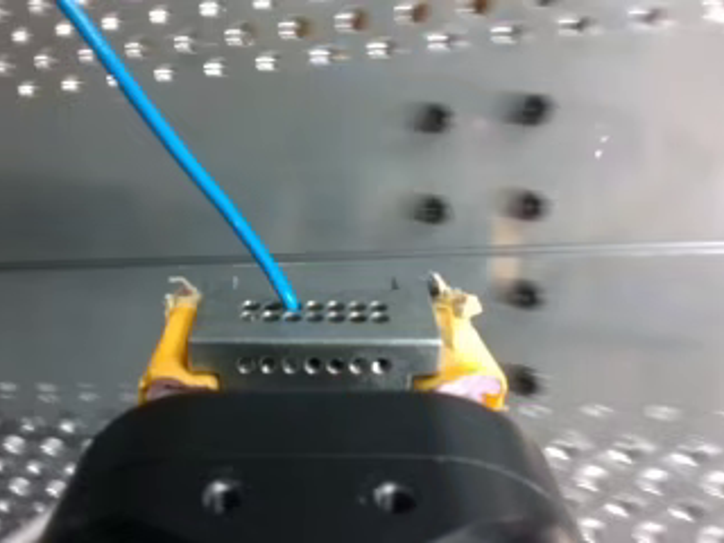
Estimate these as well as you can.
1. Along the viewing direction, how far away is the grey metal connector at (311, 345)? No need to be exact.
approximately 4in
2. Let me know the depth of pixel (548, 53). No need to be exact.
approximately 9in
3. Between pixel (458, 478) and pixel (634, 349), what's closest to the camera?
pixel (458, 478)
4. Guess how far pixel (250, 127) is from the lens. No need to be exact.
approximately 10in
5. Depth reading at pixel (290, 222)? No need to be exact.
approximately 10in
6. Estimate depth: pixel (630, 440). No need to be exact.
approximately 9in
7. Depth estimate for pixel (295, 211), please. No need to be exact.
approximately 10in
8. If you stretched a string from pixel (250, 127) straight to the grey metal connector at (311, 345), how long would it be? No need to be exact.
approximately 6in
